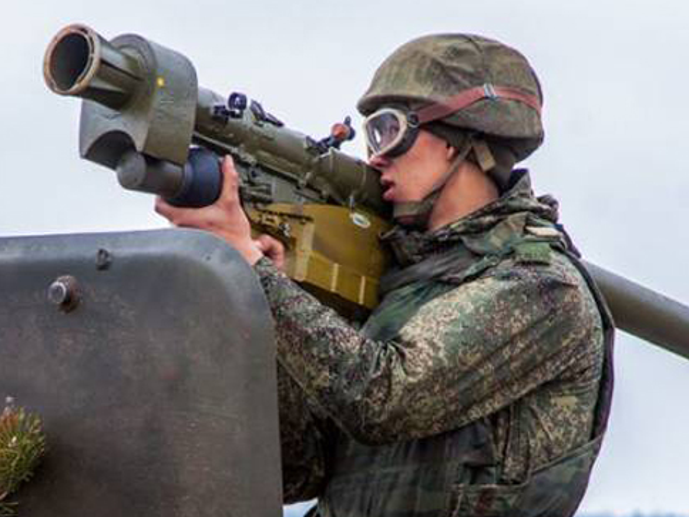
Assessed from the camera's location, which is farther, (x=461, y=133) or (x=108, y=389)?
(x=461, y=133)

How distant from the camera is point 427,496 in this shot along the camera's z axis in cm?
1034

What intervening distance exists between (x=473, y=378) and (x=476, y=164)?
1.12 meters

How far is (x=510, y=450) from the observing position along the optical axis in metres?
10.4

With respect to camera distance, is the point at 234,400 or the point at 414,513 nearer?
the point at 234,400

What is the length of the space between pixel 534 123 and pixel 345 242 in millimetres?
795

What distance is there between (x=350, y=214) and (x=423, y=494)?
806 millimetres

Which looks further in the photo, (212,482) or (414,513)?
(414,513)

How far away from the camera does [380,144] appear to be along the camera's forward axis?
11079 mm

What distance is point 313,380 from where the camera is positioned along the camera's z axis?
31.7 feet

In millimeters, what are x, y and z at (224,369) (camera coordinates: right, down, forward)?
(-221, 204, 8120)

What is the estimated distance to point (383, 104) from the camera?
11.2m

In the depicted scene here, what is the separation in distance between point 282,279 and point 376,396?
379 millimetres

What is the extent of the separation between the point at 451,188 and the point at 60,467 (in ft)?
9.16

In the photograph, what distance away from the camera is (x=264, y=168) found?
10.2 meters

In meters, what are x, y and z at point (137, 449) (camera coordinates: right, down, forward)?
(-0.39, 0.36, 8.23)

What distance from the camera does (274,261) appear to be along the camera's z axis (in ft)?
33.8

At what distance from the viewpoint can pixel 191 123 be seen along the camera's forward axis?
919 cm

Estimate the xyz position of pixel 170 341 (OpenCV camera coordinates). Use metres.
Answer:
(-0.32, 0.15, 8.14)

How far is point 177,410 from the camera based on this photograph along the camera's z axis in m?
8.14

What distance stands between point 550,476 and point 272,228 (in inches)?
35.6
